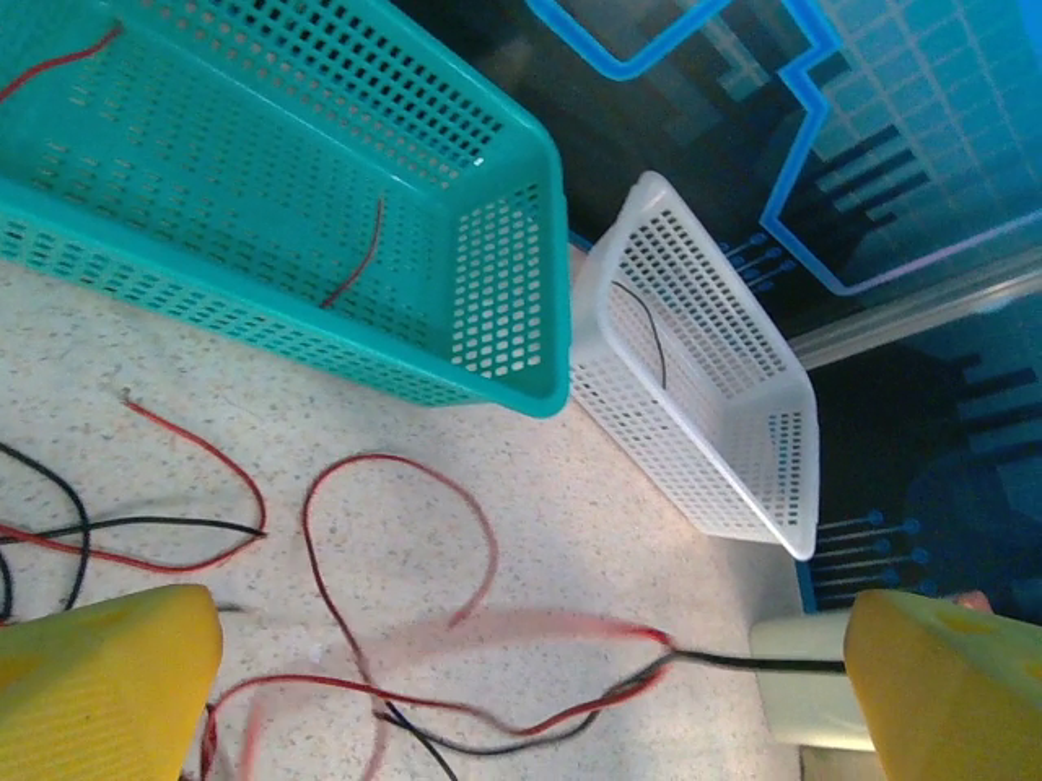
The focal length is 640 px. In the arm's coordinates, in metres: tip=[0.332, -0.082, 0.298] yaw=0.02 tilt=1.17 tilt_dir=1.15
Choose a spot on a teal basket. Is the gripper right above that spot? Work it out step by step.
Teal basket: at (490, 277)
Where the gripper would land: (65, 691)
Gap right in the picture ≈ 0.182 m
Gap up in the picture ≈ 0.299 m
Picture right, in the arm's axes = (cos(yaw), sin(yaw)) = (cos(0.02), sin(0.02)) = (1.000, 0.020)
Picture up, in the arm's axes = (-sin(yaw), cos(yaw)) = (-0.020, 1.000)
Move = gap right × picture right + gap up × picture up = 0.182 × (1.000, 0.020) + 0.299 × (-0.020, 1.000) = (0.176, 0.303) m
Goal = tip + move = (0.332, -0.082) + (0.176, 0.303) = (0.508, 0.221) m
Distance to move = √(0.176² + 0.303²) = 0.350 m
Lined up (within 0.02 m)? 0.350 ≥ 0.02, so no
